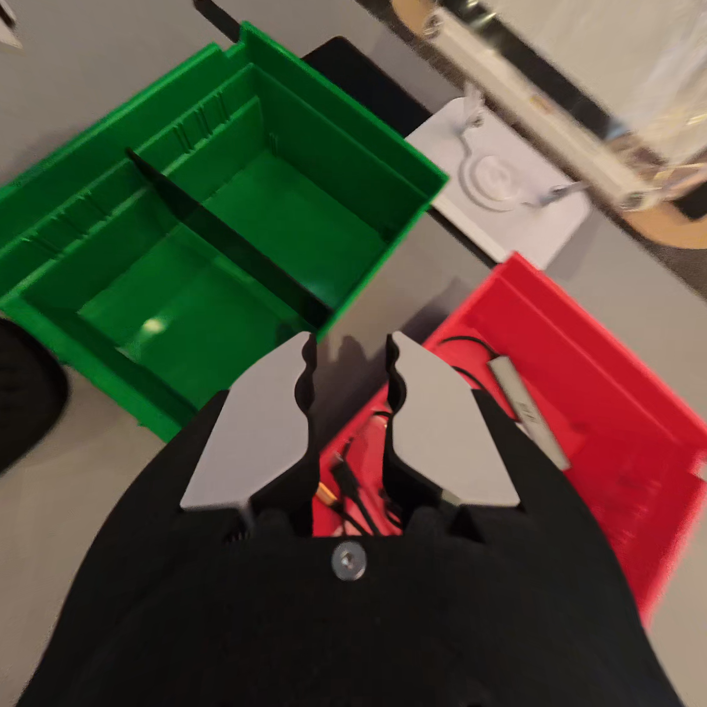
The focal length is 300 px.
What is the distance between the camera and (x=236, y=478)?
68mm

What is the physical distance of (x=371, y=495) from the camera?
0.900ft

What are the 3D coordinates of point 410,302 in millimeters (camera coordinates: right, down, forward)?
(62, -55, 322)

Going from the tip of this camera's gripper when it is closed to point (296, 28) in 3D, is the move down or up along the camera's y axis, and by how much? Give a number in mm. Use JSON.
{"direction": "up", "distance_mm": 409}

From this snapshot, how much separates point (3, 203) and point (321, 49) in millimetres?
394

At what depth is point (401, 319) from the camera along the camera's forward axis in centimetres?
31.6

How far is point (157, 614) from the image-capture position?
0.044 m

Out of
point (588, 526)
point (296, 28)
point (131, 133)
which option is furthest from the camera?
point (296, 28)

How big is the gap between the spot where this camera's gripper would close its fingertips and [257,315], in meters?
0.178

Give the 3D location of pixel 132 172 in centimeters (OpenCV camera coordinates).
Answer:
(-17.7, -14.4, 23.7)

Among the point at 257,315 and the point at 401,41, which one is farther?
the point at 401,41

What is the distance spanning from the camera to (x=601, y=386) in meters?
0.256

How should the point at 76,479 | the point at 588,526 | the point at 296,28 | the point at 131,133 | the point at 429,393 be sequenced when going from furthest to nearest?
the point at 296,28 → the point at 76,479 → the point at 131,133 → the point at 429,393 → the point at 588,526

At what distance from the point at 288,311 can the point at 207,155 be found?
0.162m

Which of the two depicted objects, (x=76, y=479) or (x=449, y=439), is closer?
(x=449, y=439)

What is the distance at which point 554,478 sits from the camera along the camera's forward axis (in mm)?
68

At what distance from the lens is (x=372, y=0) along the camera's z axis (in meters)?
1.439

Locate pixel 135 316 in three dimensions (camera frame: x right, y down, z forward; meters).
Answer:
(-0.203, -0.035, 0.277)

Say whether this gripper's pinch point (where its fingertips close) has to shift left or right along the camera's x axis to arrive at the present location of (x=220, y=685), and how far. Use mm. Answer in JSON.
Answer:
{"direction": "left", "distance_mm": 16}

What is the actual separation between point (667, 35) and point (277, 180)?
1.012 ft

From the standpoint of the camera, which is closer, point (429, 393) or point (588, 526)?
point (588, 526)

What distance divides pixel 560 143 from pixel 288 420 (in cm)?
27.2

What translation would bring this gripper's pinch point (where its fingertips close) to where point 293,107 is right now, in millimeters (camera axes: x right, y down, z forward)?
(-54, -219, 128)

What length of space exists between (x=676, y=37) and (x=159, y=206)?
0.382 m

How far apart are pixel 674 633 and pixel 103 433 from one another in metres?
0.559

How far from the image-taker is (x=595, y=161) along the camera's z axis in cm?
20.9

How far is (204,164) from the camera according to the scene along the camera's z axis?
0.283 meters
